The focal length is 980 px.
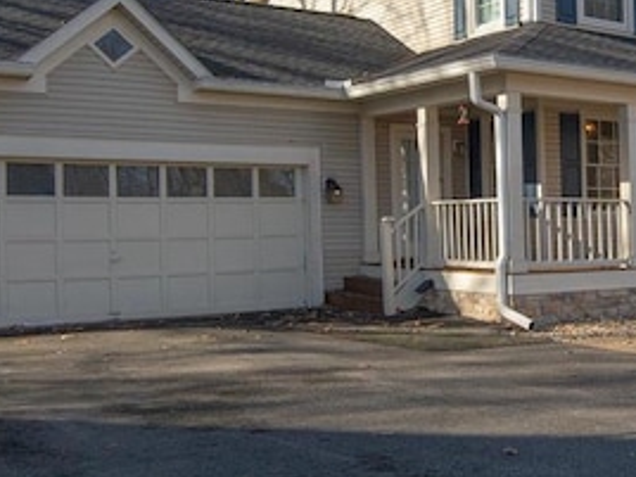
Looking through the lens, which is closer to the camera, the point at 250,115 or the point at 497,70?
the point at 497,70

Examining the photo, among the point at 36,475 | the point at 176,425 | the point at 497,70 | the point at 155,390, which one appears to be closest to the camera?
the point at 36,475

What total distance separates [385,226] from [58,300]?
425 centimetres

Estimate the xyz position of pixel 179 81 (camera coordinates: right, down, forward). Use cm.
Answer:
(-181, -210, 1362)

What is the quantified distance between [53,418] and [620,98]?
8537 mm

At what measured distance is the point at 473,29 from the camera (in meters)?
15.1

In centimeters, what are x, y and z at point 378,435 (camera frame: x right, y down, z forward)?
(40, 129, 639)

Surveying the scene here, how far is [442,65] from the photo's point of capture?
40.7ft

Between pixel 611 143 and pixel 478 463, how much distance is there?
1053 cm

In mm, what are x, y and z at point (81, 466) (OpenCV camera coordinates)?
(-1343, 1324, 5956)

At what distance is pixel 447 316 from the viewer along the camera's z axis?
41.7 ft

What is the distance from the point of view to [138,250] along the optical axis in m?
13.6

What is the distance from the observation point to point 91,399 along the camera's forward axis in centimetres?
804

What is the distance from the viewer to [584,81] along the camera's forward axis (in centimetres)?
1231

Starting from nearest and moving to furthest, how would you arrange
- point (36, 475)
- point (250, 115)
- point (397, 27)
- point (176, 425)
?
point (36, 475) < point (176, 425) < point (250, 115) < point (397, 27)

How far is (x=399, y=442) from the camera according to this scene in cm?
617

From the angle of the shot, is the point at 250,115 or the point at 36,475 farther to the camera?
the point at 250,115

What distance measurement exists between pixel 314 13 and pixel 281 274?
5563mm

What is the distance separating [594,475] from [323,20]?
43.9ft

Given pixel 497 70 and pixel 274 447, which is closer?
pixel 274 447

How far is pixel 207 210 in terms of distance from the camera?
552 inches

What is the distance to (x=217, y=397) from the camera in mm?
7956

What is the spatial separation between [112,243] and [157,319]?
1.16 metres
